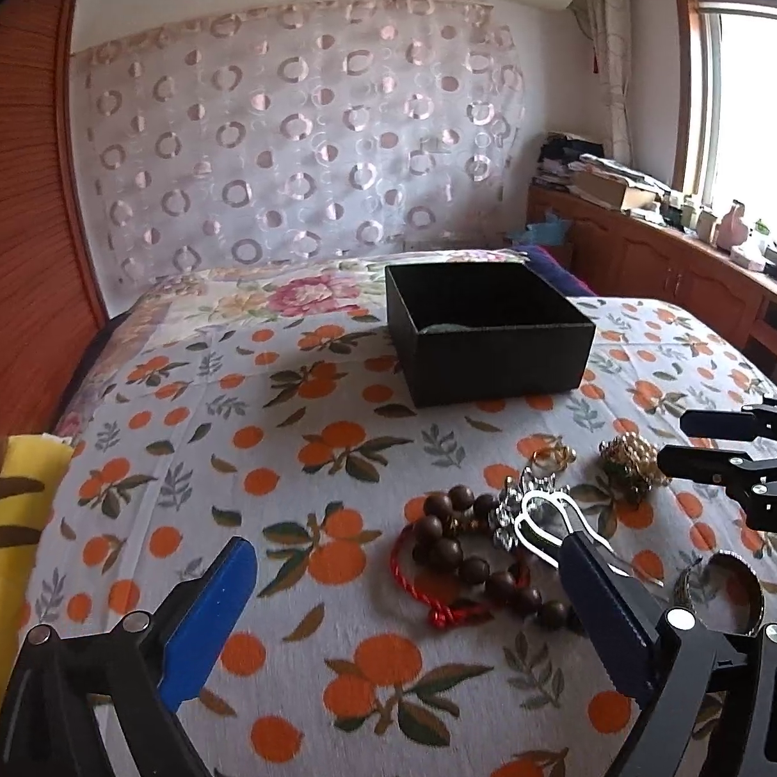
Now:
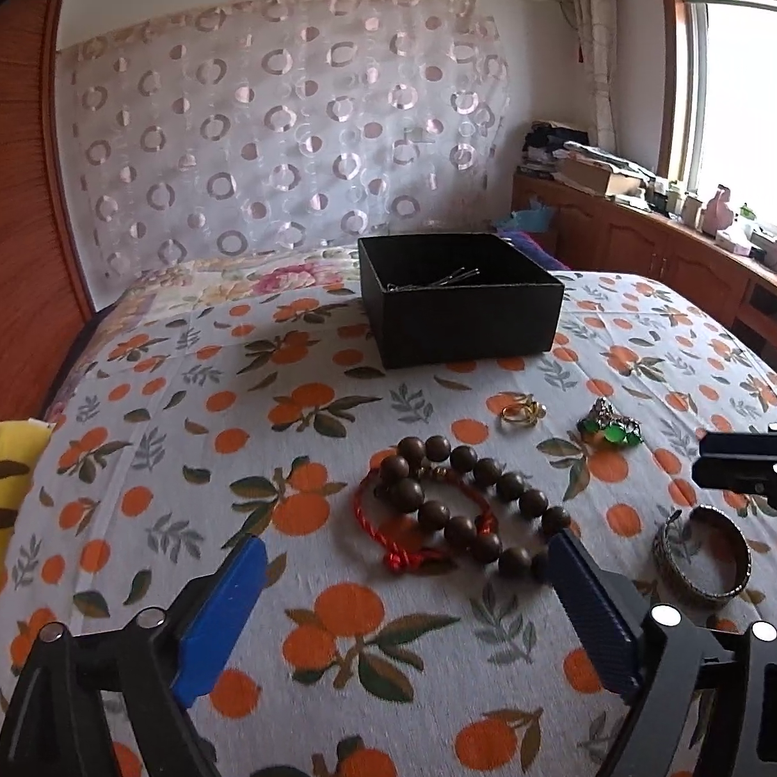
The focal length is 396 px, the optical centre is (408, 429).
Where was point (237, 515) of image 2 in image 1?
[272, 563]
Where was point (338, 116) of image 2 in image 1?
[354, 126]
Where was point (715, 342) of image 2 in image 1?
[735, 372]
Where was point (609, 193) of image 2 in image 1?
[625, 207]
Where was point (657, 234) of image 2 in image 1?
[672, 249]
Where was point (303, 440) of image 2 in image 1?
[336, 484]
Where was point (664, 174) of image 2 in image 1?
[679, 187]
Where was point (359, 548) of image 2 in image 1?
[396, 599]
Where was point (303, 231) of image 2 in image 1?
[318, 240]
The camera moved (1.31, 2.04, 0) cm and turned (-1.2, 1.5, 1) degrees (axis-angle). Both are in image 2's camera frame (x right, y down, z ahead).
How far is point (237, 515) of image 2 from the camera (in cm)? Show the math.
In image 1: (272, 563)
Lens distortion: too large to triangulate
Depth by eye ≈ 17.5 cm
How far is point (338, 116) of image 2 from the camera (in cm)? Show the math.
In image 1: (354, 126)
Lens distortion: too large to triangulate
Depth by eye ≈ 145.9 cm
